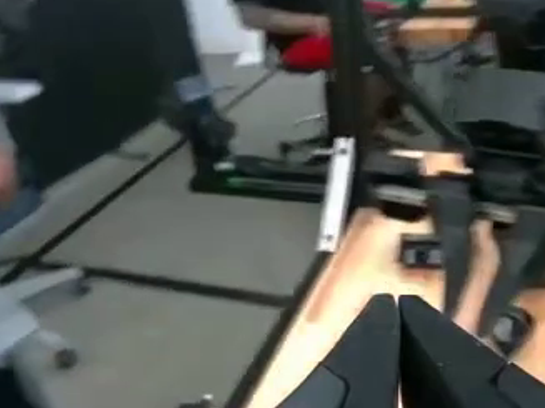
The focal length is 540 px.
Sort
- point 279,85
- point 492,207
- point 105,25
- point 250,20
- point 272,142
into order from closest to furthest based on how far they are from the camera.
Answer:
1. point 492,207
2. point 250,20
3. point 272,142
4. point 105,25
5. point 279,85

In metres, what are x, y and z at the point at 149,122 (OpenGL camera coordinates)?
(-0.811, 0.546, -3.857)

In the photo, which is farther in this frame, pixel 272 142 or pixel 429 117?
pixel 272 142

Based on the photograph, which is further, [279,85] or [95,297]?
[279,85]

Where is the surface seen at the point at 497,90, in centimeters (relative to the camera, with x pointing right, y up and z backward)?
(12.0, 6.1, -27.6)

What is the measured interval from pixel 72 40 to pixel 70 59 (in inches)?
3.96

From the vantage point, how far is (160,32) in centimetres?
387.0

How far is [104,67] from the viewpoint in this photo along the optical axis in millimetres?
3460

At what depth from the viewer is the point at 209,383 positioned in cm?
168.4

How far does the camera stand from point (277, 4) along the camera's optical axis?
7.145 feet

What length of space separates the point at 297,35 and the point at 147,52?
1.82m

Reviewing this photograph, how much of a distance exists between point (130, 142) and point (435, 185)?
3.50 m

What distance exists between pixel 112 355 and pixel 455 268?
177.8 cm

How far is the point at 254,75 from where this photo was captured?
4.26m

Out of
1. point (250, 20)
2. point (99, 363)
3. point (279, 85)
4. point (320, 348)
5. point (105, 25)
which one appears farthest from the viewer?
point (279, 85)

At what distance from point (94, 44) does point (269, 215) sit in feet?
5.36

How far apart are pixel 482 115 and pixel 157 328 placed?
1.83 meters

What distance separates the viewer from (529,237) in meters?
0.28

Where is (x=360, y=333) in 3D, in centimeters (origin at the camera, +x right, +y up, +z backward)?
(1.4, -2.0, -8.3)

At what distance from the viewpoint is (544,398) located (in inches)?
2.36

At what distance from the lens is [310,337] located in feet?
1.85

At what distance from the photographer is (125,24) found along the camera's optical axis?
11.708 feet

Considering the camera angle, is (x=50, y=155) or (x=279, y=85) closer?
(x=50, y=155)
